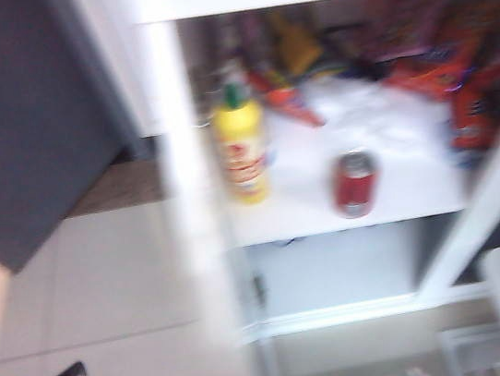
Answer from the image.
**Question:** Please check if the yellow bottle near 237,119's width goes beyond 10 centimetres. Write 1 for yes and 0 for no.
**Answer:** 0

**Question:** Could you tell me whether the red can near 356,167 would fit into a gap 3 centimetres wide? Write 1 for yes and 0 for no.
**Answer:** 0

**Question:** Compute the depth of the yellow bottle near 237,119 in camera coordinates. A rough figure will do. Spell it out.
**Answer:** Fifty-five centimetres

